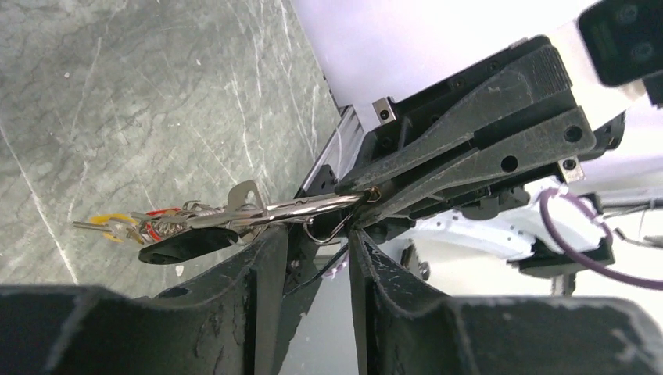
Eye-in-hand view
Query: how far to the keys seen at column 184, row 236 from the fingertips
(Unit: centimetres)
Result: 5.6 cm
